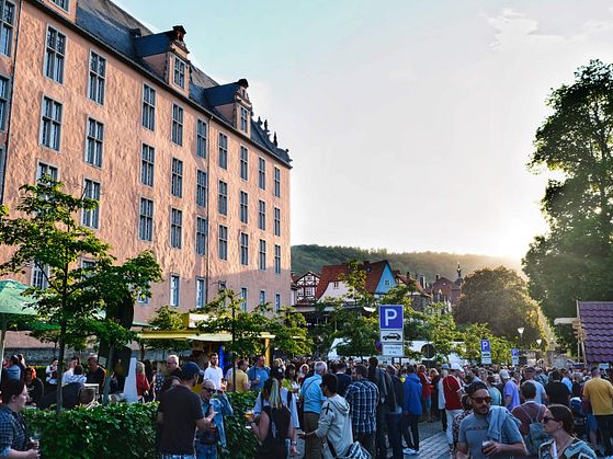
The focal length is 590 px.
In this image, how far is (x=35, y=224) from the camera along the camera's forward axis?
417 inches

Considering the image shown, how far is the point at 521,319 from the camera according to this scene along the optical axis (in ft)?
256

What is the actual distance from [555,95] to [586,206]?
706 centimetres

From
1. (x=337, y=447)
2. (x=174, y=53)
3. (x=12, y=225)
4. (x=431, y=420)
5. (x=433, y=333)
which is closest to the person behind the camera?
(x=337, y=447)

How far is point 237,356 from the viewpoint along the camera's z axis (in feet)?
66.9

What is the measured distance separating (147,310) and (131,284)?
937 inches

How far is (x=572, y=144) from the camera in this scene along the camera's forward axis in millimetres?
34640

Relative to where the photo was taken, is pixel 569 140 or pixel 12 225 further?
pixel 569 140

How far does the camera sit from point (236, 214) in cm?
4378

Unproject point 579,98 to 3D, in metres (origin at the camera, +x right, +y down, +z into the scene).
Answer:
(15.48, -7.47, 34.37)

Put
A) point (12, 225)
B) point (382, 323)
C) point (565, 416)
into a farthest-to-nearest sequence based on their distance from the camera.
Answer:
point (382, 323)
point (12, 225)
point (565, 416)

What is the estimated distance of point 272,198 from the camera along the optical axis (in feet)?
163

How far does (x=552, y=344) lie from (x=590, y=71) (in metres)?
48.3

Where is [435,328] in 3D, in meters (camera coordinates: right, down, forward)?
(6.73, 5.15, 31.23)

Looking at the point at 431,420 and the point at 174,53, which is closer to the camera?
the point at 431,420

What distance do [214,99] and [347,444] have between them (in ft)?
135

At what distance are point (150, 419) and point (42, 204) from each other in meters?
4.36

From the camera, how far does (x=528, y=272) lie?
34813 millimetres

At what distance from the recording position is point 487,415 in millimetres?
6399

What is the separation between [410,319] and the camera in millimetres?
30402

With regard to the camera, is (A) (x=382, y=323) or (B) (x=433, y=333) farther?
(B) (x=433, y=333)

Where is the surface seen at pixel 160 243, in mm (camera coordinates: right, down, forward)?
(-8831, 864, 35490)

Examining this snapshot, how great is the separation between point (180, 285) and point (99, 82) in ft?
42.7
